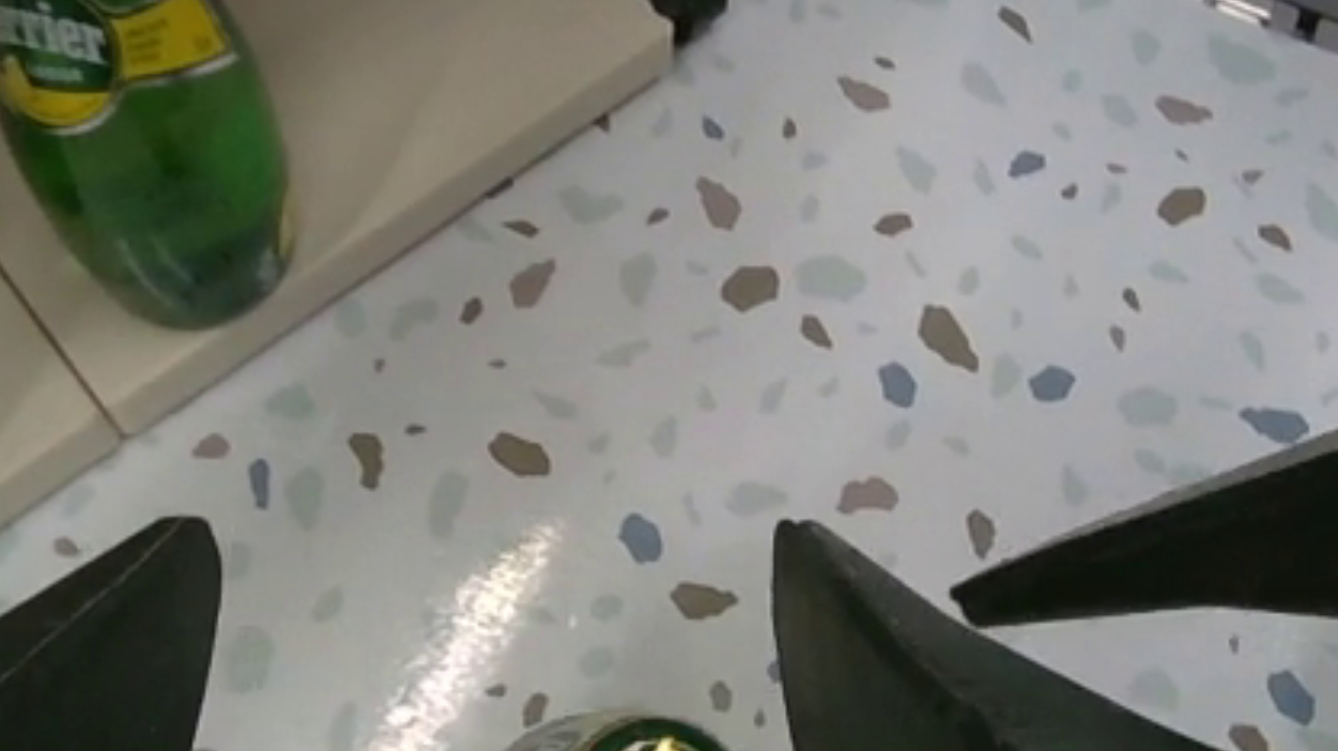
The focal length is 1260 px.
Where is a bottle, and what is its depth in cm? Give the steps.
Position in the image: (136, 113)
Endpoints: (8, 136), (232, 24)
Size in the image = sqrt((232 - 8)**2 + (136 - 24)**2) = 250 px
Actual size ~ 6.0 cm
Depth = focal length * actual size / size in the image = 1260 * 6.0 / 250 = 30.2 cm
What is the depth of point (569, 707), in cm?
36.0
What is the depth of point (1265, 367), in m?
0.417
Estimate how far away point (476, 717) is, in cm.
35.8
